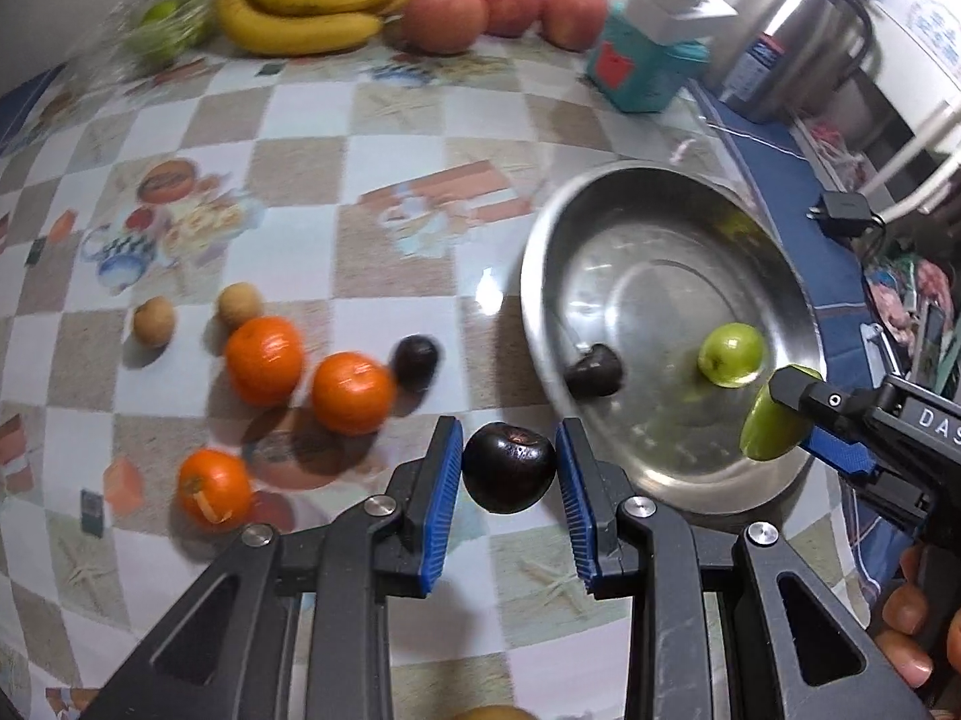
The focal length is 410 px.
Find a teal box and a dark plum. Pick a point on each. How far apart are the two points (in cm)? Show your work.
Teal box: at (639, 68), depth ≈ 29.0 cm
Dark plum: at (595, 371), depth ≈ 20.2 cm
Offset across the image ≈ 24.8 cm
Depth offset = 29.0 - 20.2 = 8.8 cm
Total distance = √(offset across the image² + depth offset²) = √(24.8² + 8.8²) = 26.3 cm
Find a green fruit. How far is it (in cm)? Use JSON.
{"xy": [770, 427], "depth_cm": 16.6}
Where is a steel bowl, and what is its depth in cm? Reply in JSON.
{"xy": [544, 229], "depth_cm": 21.1}
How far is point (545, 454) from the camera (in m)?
0.116
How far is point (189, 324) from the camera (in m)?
0.174
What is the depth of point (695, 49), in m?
0.274
